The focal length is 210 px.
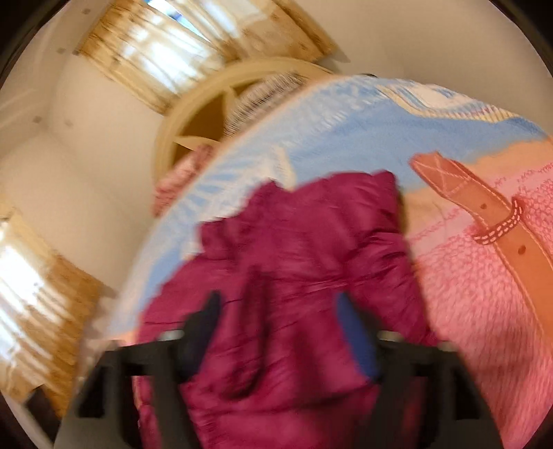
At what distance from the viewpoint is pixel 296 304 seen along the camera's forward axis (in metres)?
0.163

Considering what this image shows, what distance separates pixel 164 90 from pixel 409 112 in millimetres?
1814

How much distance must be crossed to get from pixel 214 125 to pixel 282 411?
1725 mm

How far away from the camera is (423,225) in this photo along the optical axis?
0.505 ft

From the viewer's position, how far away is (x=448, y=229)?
0.133 meters

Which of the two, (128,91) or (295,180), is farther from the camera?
(128,91)

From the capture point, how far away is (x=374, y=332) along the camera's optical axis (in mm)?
74

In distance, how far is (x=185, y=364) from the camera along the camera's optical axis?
61mm

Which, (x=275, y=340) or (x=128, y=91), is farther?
(x=128, y=91)

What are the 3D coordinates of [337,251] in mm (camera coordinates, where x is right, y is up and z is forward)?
(47, -12, 161)

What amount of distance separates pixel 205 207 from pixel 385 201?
53.4cm

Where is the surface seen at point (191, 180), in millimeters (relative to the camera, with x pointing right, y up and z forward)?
(-534, 342, 1204)

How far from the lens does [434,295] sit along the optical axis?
0.115 meters

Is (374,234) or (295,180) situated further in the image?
(295,180)

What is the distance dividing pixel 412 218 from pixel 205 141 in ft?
5.594

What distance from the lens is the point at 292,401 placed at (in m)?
0.108

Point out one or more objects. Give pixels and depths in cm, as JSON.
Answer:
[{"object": "garment", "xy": [190, 290], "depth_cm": 29.3}]

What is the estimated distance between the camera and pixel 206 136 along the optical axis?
1.495 m
